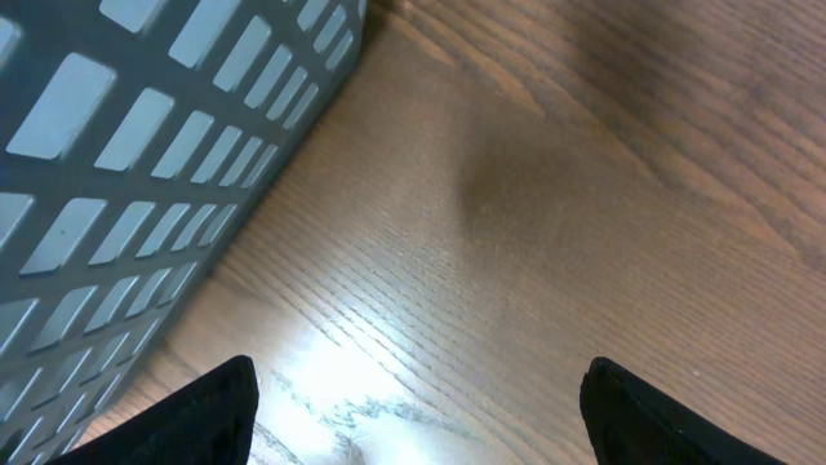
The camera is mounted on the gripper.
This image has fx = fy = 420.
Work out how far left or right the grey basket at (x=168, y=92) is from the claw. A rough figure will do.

Left by 0.07 m

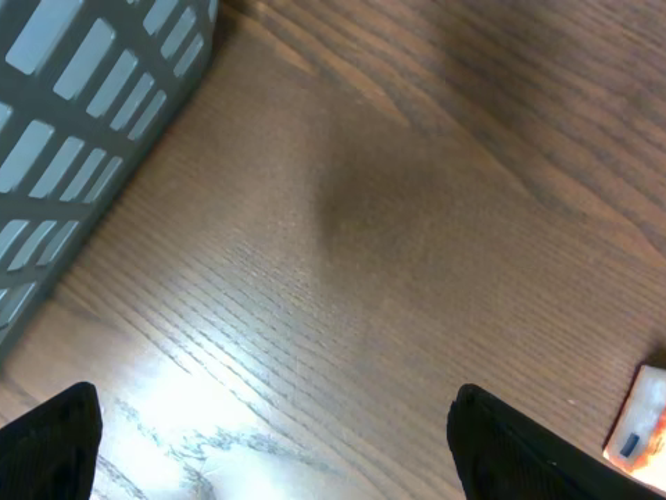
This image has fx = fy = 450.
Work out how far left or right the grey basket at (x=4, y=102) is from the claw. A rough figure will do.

Left by 0.07 m

